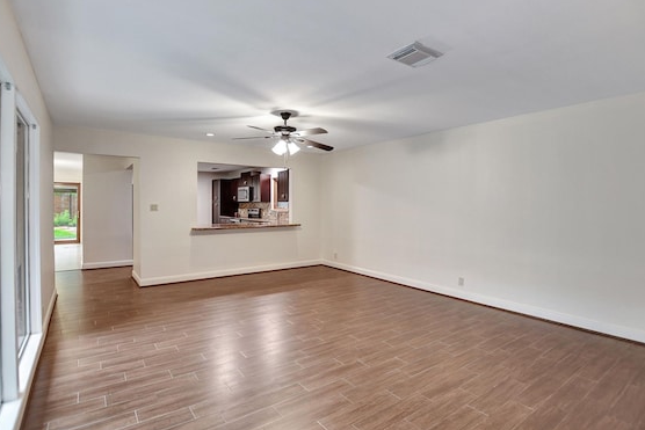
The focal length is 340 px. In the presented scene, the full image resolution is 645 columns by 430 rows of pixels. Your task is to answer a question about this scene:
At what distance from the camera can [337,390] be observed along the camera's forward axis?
2538 millimetres

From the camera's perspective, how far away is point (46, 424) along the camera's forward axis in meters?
2.10

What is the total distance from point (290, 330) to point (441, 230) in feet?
9.28

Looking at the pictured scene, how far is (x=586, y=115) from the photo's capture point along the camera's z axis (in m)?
3.72

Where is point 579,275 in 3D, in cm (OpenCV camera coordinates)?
(286, 67, 384)

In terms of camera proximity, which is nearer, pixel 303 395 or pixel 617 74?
pixel 303 395

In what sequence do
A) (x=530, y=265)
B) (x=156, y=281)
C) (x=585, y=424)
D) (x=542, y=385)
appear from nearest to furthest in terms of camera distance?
(x=585, y=424) < (x=542, y=385) < (x=530, y=265) < (x=156, y=281)

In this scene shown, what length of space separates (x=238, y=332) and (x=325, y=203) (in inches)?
168

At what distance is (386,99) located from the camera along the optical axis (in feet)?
11.8

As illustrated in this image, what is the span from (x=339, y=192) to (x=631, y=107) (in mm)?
4640

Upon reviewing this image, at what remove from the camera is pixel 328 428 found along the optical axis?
211 centimetres

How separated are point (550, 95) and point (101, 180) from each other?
306 inches

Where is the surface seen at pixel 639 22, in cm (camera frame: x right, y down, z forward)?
(198, -121, 212)

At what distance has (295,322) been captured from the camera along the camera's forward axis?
392 centimetres

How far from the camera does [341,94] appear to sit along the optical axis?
3.45 meters

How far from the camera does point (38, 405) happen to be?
2.30m

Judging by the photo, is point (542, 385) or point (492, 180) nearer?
point (542, 385)

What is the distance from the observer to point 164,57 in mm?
2573

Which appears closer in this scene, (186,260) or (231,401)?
(231,401)

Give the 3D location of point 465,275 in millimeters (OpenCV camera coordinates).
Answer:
(2051, 860, 4925)

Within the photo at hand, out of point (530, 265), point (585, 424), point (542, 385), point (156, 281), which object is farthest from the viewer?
point (156, 281)

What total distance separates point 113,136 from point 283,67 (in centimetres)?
380

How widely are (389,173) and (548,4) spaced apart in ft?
13.5
